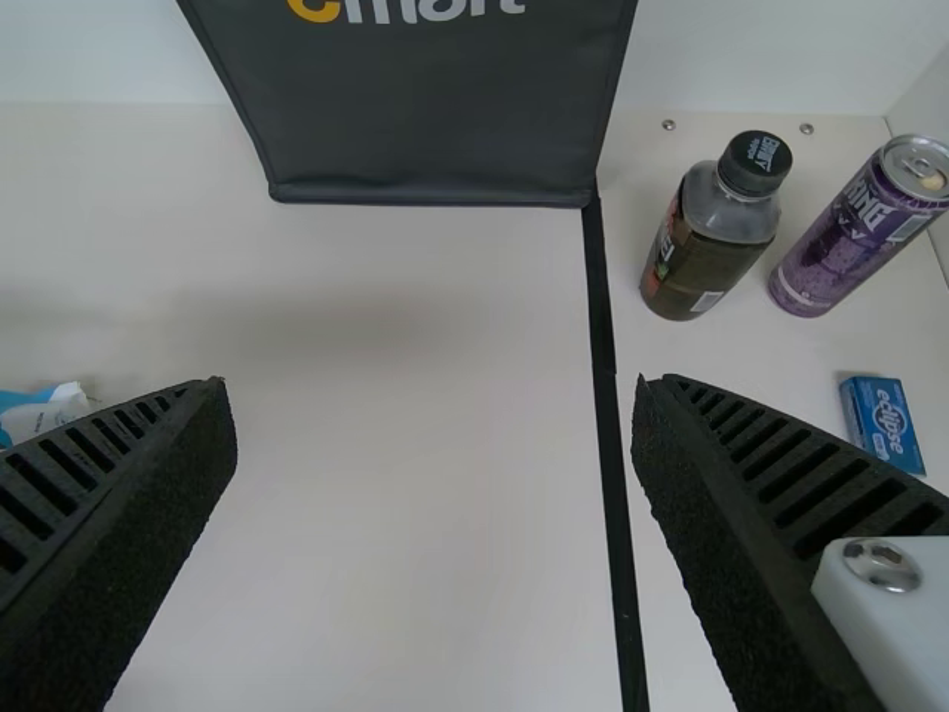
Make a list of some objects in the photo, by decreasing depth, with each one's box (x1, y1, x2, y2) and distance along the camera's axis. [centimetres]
1. blue and white packet: [839, 377, 925, 478], 43.8 cm
2. black emart bag: [178, 0, 636, 206], 43.4 cm
3. blue and white packet: [0, 381, 90, 448], 42.2 cm
4. brown plastic bottle: [641, 131, 792, 320], 38.0 cm
5. purple soda can: [768, 135, 949, 317], 36.3 cm

